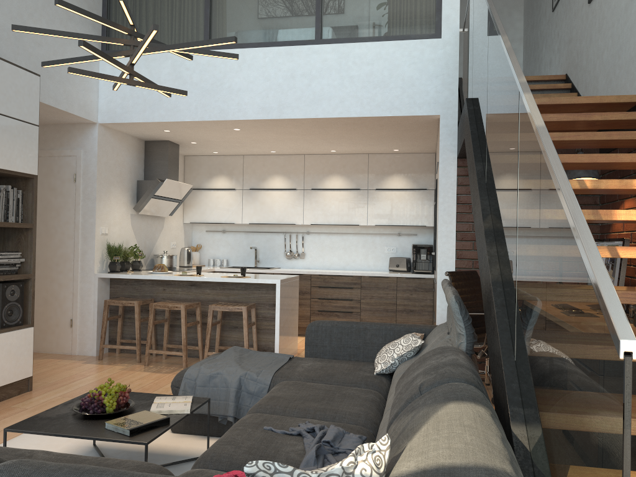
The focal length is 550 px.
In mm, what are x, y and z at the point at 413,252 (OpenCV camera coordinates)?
(1210, 176, 6944)

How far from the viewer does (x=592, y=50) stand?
199 inches

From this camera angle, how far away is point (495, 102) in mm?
2568

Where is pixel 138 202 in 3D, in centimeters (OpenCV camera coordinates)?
(-205, -41, 630)

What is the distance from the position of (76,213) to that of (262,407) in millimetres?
3931

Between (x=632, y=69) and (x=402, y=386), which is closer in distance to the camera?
(x=402, y=386)

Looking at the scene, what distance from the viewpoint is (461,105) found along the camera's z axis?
545 centimetres

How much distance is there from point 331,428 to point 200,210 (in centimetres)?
586

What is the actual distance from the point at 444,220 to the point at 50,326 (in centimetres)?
416

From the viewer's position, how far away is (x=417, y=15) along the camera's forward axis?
5.12m

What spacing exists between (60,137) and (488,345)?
16.7ft

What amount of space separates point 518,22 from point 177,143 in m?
5.81

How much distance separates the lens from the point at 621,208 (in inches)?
167

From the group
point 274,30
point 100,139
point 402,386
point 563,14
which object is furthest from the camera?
point 563,14

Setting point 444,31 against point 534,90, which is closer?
point 444,31

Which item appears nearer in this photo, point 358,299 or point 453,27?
point 453,27

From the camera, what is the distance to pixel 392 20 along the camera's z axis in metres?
5.17

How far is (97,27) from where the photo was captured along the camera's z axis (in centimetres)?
565

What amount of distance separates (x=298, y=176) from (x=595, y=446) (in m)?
6.58

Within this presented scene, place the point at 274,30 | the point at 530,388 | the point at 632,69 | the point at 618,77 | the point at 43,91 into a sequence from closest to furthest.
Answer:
the point at 530,388, the point at 632,69, the point at 618,77, the point at 43,91, the point at 274,30

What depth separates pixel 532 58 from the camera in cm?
797

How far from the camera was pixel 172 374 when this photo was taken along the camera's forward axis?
4963mm

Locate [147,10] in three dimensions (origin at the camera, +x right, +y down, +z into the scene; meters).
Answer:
(-1.75, -2.34, 5.65)
